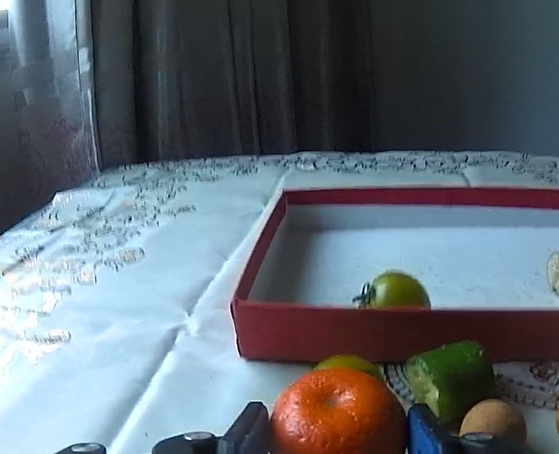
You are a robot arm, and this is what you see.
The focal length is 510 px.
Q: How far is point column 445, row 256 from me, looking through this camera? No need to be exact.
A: 35 cm, roughly.
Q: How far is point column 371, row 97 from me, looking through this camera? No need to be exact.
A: 136 cm, roughly.
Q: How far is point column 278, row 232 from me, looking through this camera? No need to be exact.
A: 37 cm, roughly.
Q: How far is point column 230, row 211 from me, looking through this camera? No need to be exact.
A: 49 cm, roughly.
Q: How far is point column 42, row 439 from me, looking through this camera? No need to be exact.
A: 21 cm, roughly.
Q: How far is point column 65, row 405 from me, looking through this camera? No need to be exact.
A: 23 cm, roughly.
